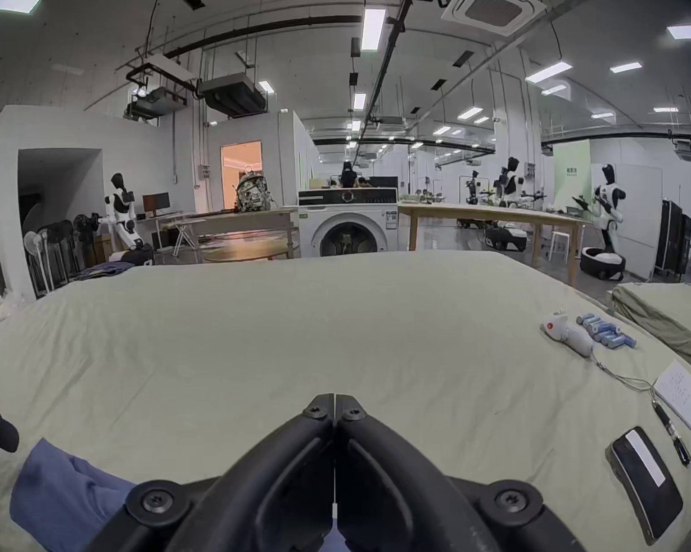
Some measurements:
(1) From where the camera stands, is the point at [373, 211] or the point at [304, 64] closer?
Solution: The point at [373, 211]
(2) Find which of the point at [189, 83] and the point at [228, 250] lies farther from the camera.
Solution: The point at [189, 83]
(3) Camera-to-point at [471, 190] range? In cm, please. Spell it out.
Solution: Five hundred eighty-three centimetres
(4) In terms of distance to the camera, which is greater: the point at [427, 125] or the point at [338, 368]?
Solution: The point at [427, 125]
